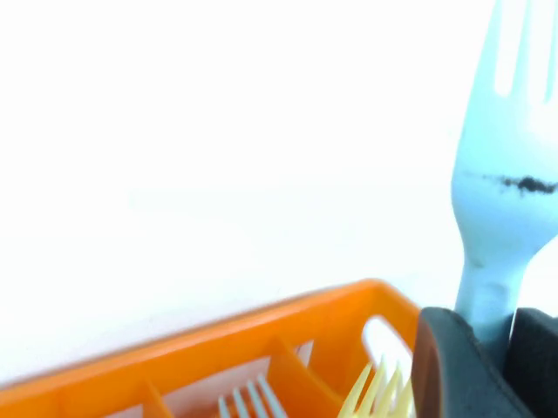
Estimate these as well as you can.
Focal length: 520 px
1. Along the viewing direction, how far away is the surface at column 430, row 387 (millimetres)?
Approx. 98 millimetres
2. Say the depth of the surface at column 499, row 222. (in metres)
Approx. 0.118 metres
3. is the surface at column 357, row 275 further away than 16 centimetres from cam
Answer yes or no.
Yes
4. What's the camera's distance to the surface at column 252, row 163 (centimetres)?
Approx. 24.2 centimetres
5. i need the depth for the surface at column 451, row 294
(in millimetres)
Approx. 359 millimetres
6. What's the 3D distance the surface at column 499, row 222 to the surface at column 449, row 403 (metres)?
Approx. 0.055 metres
